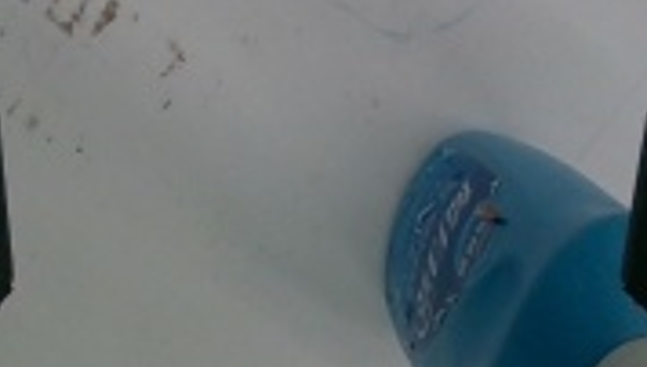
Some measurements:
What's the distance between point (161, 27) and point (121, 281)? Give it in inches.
Approximately 4.3 in.
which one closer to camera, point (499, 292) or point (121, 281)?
Point (499, 292).
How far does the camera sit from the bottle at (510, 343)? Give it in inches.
Approximately 7.1 in.
